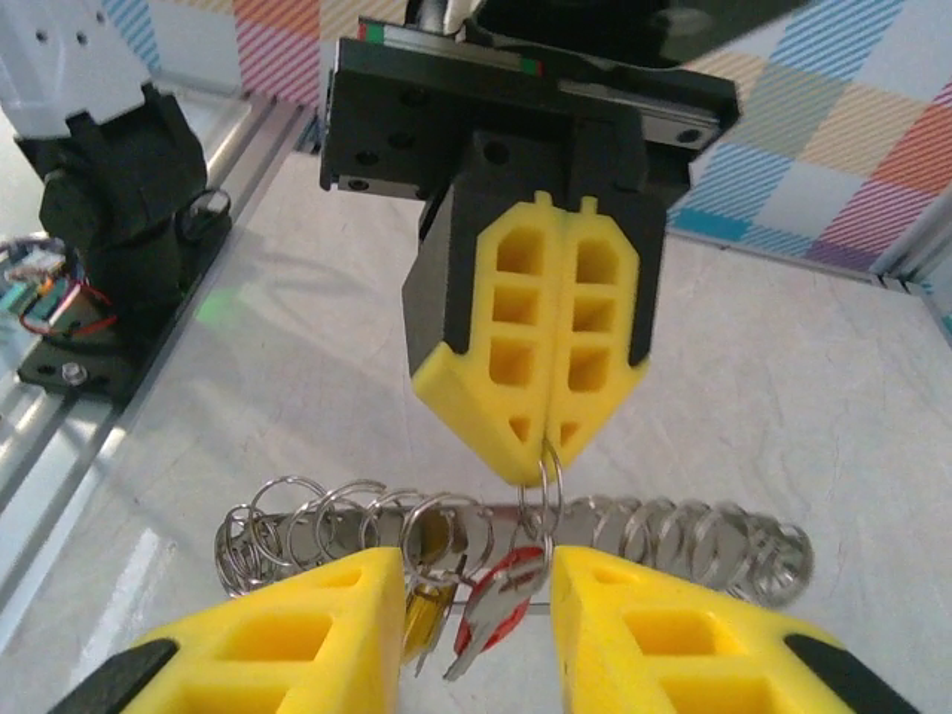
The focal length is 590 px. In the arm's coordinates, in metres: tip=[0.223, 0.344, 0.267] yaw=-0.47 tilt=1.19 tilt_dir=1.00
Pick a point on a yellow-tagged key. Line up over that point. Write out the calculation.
Yellow-tagged key: at (427, 609)
Going straight down, the gripper lands: below the image
Error right in the image ≈ 0.001 m
Error up in the image ≈ 0.013 m
Image right, in the arm's axes = (cos(yaw), sin(yaw)) = (cos(-0.47), sin(-0.47)) = (0.892, -0.453)
Image up, in the arm's axes = (-sin(yaw), cos(yaw)) = (0.453, 0.892)
Move = error right · image right + error up · image up = 0.001 · (0.892, -0.453) + 0.013 · (0.453, 0.892) = (0.007, 0.011) m
Target = tip + move = (0.223, 0.344) + (0.007, 0.011) = (0.230, 0.355) m
Length of the move = √(0.007² + 0.011²) = 0.013 m
Lined up to begin with (within 0.02 m)? 0.013 < 0.02, so yes
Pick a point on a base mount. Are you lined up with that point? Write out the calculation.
Base mount: at (104, 194)
Going straight down, the gripper lands: below the image
Error right in the image ≈ -0.179 m
Error up in the image ≈ 0.250 m
Image right, in the arm's axes = (cos(yaw), sin(yaw)) = (cos(-0.47), sin(-0.47)) = (0.892, -0.453)
Image up, in the arm's axes = (-sin(yaw), cos(yaw)) = (0.453, 0.892)
Move = error right · image right + error up · image up = -0.179 · (0.892, -0.453) + 0.250 · (0.453, 0.892) = (-0.046, 0.304) m
Target = tip + move = (0.223, 0.344) + (-0.046, 0.304) = (0.177, 0.648) m
Length of the move = √((-0.046)² + 0.304²) = 0.307 m
Lined up (within 0.02 m)? 0.307 ≥ 0.02, so no
